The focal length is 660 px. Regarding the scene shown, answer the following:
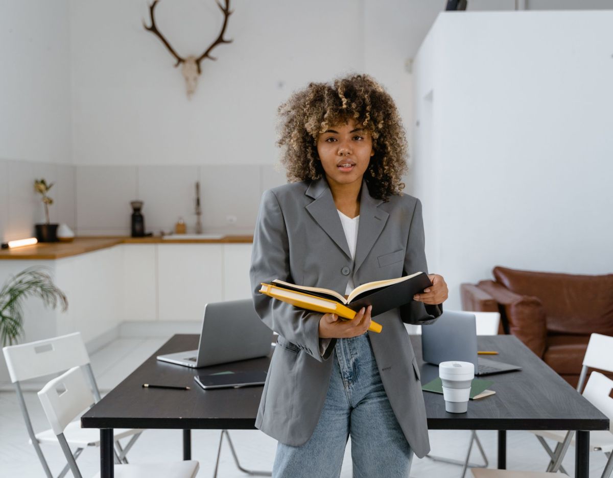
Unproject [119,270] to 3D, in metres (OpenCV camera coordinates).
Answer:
(-1.60, 0.27, 5.65)

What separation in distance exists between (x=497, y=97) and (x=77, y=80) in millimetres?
3882

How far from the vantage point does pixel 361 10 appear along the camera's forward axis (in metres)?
6.22

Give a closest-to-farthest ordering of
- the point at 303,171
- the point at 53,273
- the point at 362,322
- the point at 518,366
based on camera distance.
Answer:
1. the point at 362,322
2. the point at 303,171
3. the point at 518,366
4. the point at 53,273

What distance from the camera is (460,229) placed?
4695 millimetres

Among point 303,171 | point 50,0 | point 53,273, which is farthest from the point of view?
point 50,0

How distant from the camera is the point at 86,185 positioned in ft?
20.5

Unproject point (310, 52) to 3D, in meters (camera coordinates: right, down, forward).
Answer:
(0.04, -1.77, 6.24)

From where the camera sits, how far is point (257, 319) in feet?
7.47

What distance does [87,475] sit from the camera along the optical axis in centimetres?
295

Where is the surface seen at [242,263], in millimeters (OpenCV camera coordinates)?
(-551, 217, 5715)

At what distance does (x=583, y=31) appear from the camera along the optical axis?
4.52 metres

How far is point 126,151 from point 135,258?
1149 mm

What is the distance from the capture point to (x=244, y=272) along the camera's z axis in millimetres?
5707

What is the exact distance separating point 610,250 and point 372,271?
3.78 metres

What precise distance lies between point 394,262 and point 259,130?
495 cm

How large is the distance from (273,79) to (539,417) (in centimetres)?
507

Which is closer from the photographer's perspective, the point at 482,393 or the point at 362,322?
the point at 362,322

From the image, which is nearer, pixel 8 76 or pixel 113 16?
pixel 8 76

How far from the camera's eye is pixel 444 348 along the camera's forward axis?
219 centimetres

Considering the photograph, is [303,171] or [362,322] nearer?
[362,322]

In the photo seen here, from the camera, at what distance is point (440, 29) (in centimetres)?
465

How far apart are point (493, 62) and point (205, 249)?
2776 mm
